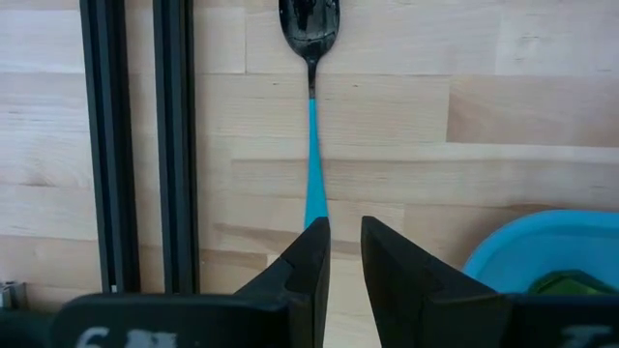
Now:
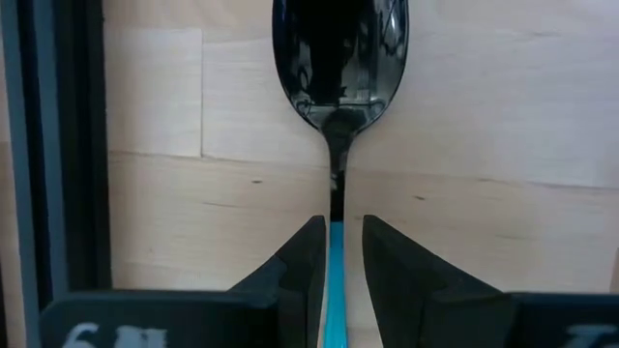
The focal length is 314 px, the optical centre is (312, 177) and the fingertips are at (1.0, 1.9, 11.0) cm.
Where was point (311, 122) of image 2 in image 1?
[297, 52]
